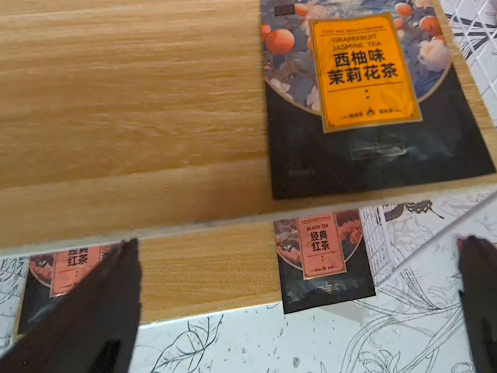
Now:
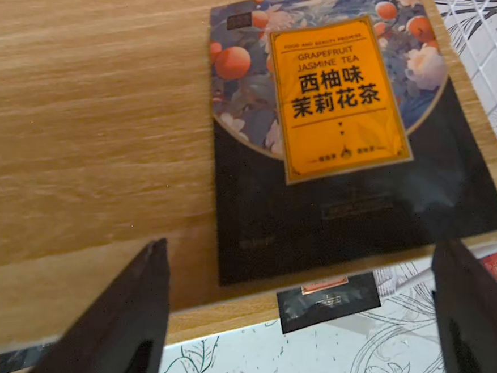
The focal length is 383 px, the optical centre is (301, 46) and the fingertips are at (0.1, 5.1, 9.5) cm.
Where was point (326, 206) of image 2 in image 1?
[354, 150]
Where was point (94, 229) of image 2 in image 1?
[173, 156]
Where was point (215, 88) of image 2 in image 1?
[265, 59]
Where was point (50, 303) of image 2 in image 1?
[141, 206]
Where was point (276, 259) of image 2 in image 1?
[316, 185]
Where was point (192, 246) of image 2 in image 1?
[249, 172]
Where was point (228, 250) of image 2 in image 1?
[278, 176]
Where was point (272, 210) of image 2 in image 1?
[312, 151]
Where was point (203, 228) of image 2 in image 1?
[257, 161]
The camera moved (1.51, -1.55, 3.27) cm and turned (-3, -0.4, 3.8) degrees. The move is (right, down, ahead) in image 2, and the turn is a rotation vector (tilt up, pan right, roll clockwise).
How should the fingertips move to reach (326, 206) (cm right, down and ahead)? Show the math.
In image 1: (354, 150)
Lens distortion: small
Corrected for the turn = (354, 150) rotated by (3, 0.4, -3.8) degrees = (362, 125)
Parallax in y = 125 - 206 = -81 px
Pixels from centre = 125 - 46 = 79 px
Depth = (focal length * move down - pixels from centre * move ahead) / parallax = (383 * (-1.55) - 79 * 3.27) / (-81) = (-593.65 - 258.33) / (-81) = -851.98 / (-81) = 10.5 cm
Right of the camera ~ 0.7 cm
Down from the camera ~ 4.1 cm
Offset = (right, down, depth) - fingertips = (0.7, 4.1, 10.5) - (0.1, 5.1, 9.5) = (0.6, -1.0, 1.0) cm
Between the fingers? maybe
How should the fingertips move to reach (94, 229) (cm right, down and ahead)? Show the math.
In image 1: (173, 156)
Lens distortion: small
Corrected for the turn = (173, 156) rotated by (3, 0.4, -3.8) degrees = (185, 142)
Parallax in x = 185 - 94 = 91 px
Pixels from centre = 185 - 301 = -116 px
Depth = (focal length * move right - pixels from centre * move ahead) / parallax = (383 * 1.51 - (-116) * 3.27) / 91 = (578.33 - (-379.32)) / 91 = 957.65 / 91 = 10.5 cm
Right of the camera ~ -5.7 cm
Down from the camera ~ 4.7 cm
Offset = (right, down, depth) - fingertips = (-5.7, 4.7, 10.5) - (0.1, 5.1, 9.5) = (-5.8, -0.4, 1.0) cm
Between the fingers? no
